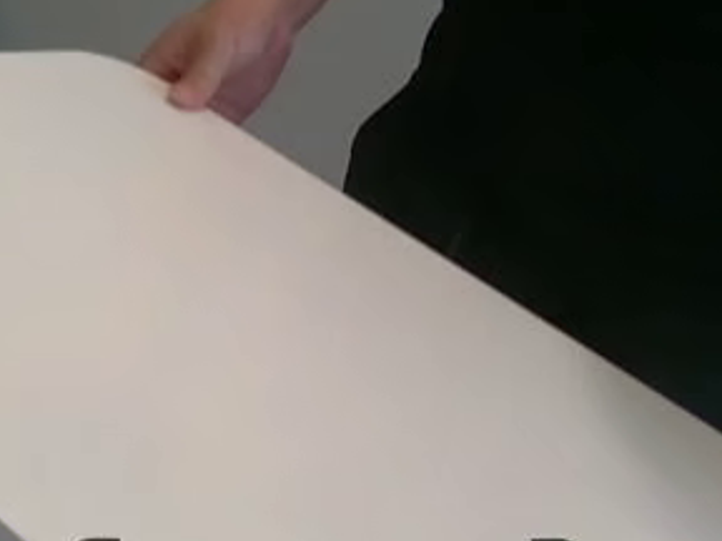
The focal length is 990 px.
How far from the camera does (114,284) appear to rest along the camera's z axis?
0.40 meters

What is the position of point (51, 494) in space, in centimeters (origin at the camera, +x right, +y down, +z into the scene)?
(-9.0, 6.5, 27.8)

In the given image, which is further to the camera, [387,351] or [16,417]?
[387,351]

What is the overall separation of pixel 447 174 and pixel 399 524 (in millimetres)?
412

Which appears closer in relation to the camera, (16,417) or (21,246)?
(16,417)

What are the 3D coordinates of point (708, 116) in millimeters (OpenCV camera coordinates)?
(207, -92, 620)

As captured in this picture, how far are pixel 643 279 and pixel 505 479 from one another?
0.962 feet

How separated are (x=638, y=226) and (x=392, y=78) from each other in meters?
0.75

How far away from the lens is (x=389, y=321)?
1.637 feet

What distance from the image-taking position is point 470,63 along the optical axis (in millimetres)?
701

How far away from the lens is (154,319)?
392mm

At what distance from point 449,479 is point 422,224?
373 mm

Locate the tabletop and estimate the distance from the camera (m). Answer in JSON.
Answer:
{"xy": [287, 396], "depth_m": 0.390}

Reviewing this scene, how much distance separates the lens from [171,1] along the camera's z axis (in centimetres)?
147.8

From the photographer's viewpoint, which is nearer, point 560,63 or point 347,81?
point 560,63

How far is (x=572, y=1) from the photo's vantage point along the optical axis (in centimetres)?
64.2

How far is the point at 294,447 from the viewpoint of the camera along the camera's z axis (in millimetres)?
360

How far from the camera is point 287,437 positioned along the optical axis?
36.5cm
